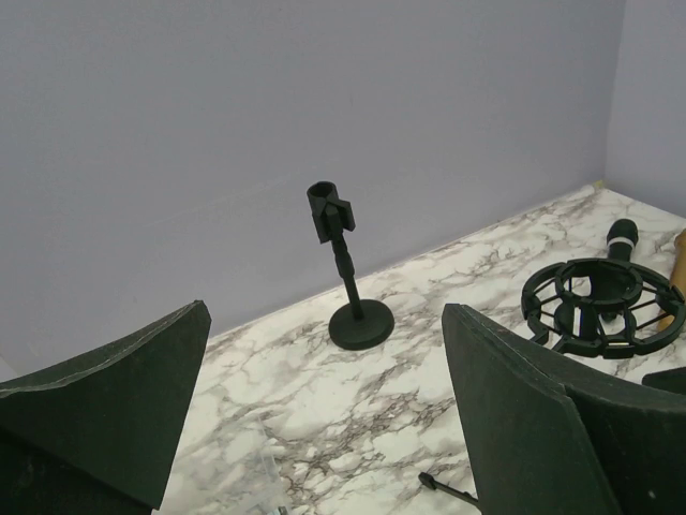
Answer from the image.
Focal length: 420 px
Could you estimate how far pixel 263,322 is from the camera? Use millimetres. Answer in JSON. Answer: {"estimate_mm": 772}
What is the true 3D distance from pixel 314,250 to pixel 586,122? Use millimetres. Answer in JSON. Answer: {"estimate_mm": 610}
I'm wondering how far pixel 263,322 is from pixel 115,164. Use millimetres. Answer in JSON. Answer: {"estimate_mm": 354}
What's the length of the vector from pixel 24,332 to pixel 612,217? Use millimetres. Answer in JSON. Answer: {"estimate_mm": 1049}
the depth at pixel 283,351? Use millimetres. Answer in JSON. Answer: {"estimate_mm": 696}
